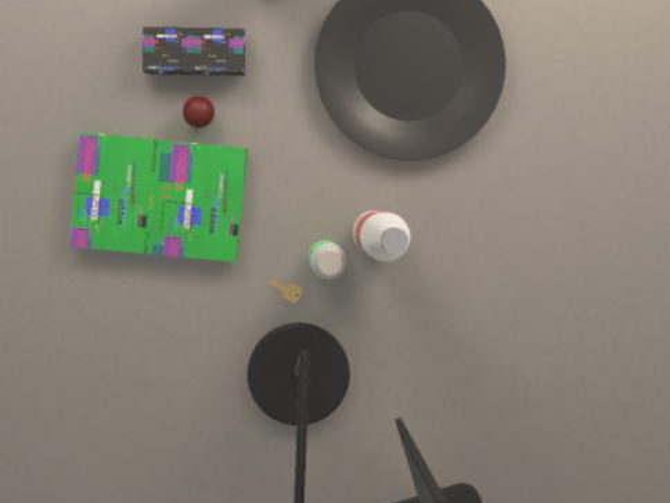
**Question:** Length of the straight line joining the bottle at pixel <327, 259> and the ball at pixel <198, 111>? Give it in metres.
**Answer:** roughly 0.26m

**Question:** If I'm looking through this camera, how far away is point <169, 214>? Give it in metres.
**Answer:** roughly 1.29m

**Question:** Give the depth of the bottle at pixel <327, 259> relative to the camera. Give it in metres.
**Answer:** roughly 1.22m

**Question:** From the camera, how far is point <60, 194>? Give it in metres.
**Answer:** roughly 1.30m

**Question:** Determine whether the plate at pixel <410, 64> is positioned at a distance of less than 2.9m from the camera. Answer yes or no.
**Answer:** yes

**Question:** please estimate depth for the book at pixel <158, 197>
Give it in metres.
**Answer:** roughly 1.29m

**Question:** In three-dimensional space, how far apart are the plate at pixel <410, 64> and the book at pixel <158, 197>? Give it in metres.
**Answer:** roughly 0.39m

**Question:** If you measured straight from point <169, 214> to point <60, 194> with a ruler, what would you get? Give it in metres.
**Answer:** roughly 0.15m

